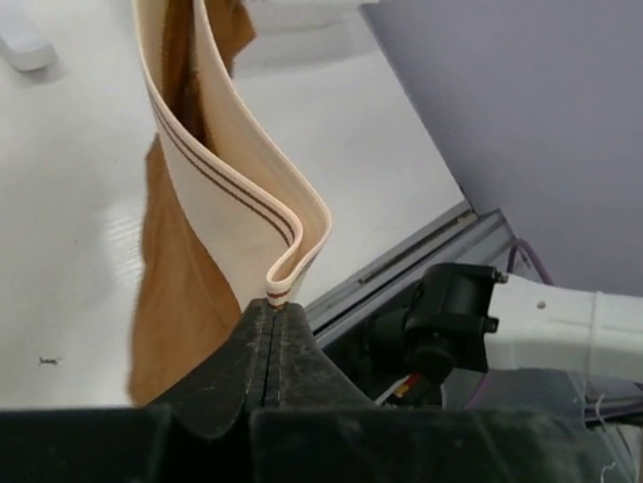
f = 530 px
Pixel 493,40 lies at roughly twenty-six inches from the camera.
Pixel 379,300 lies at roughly twenty-two inches from the camera.
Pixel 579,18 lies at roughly twenty-three inches from the camera.
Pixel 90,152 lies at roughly seventeen inches from the camera.
